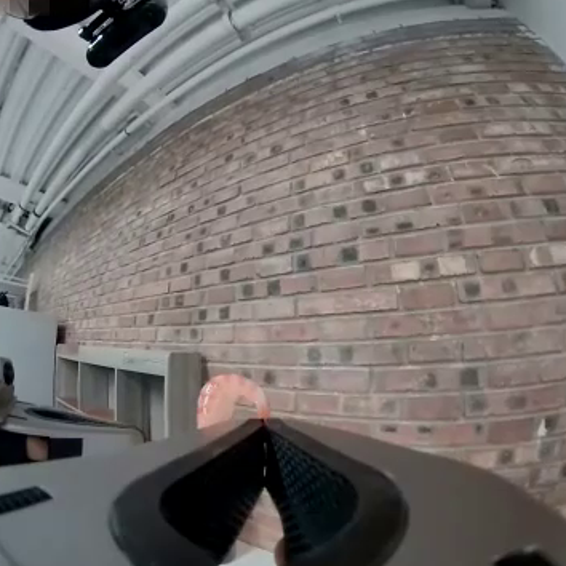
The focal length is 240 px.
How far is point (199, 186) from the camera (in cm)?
85.4
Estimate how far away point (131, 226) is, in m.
1.05
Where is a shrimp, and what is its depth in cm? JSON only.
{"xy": [216, 403], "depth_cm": 12.0}
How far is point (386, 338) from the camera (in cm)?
47.9
